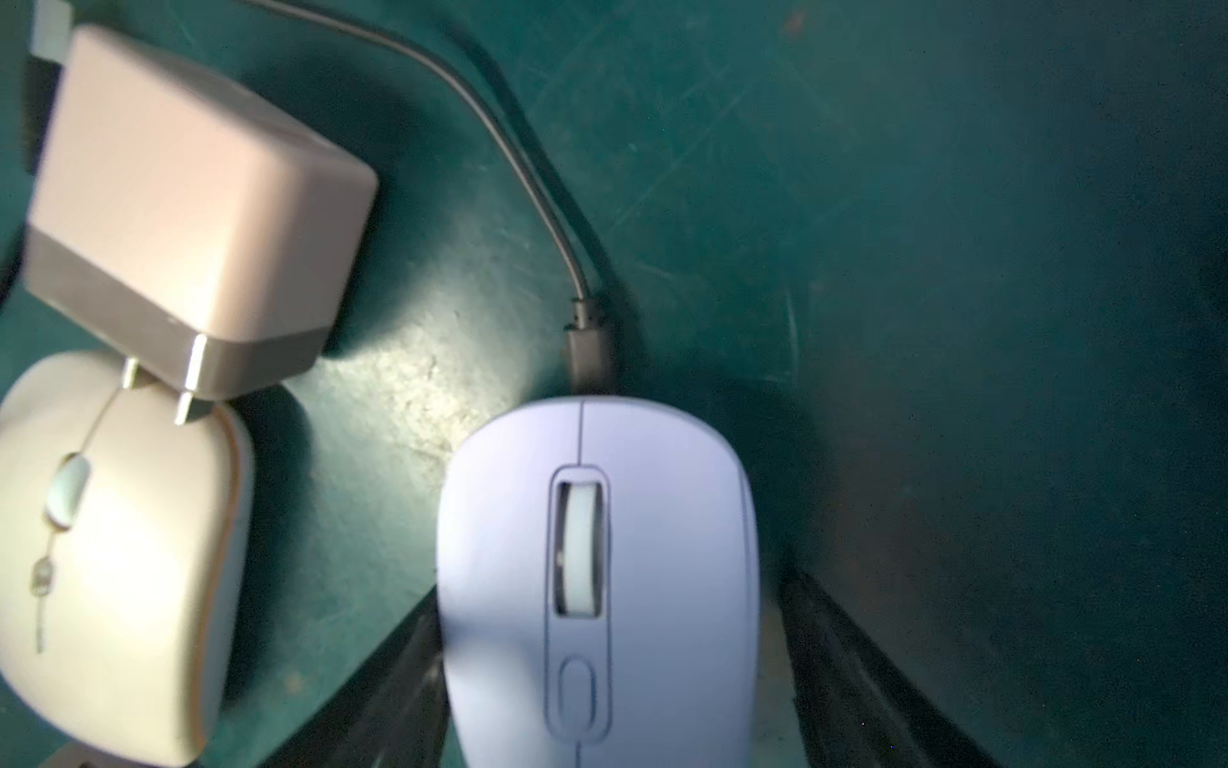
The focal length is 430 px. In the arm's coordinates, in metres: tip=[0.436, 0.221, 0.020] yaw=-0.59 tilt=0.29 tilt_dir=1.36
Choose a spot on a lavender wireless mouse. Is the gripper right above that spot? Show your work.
Lavender wireless mouse: at (598, 566)
Where the gripper would land: (615, 612)
Gap right in the picture ≈ 0.000 m
Gap up in the picture ≈ 0.024 m
Picture right, in the arm's axes = (cos(yaw), sin(yaw)) = (cos(-0.59), sin(-0.59)) = (0.831, -0.556)
Picture up, in the arm's axes = (-sin(yaw), cos(yaw)) = (0.556, 0.831)
Move = gap right × picture right + gap up × picture up = 0.000 × (0.831, -0.556) + 0.024 × (0.556, 0.831) = (0.013, 0.020) m
Goal = tip + move = (0.436, 0.221) + (0.013, 0.020) = (0.449, 0.241) m
Distance to move = √(0.013² + 0.020²) = 0.024 m
Lined up (within 0.02 m)? 0.024 ≥ 0.02, so no
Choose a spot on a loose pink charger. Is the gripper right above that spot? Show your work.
Loose pink charger: at (192, 205)
Where the gripper would land: (615, 612)
Gap right in the picture ≈ -0.067 m
Gap up in the picture ≈ 0.078 m
Picture right, in the arm's axes = (cos(yaw), sin(yaw)) = (cos(-0.59), sin(-0.59)) = (0.831, -0.556)
Picture up, in the arm's axes = (-sin(yaw), cos(yaw)) = (0.556, 0.831)
Move = gap right × picture right + gap up × picture up = -0.067 × (0.831, -0.556) + 0.078 × (0.556, 0.831) = (-0.012, 0.102) m
Goal = tip + move = (0.436, 0.221) + (-0.012, 0.102) = (0.424, 0.323) m
Distance to move = √((-0.012)² + 0.102²) = 0.103 m
Lined up (within 0.02 m)? 0.103 ≥ 0.02, so no
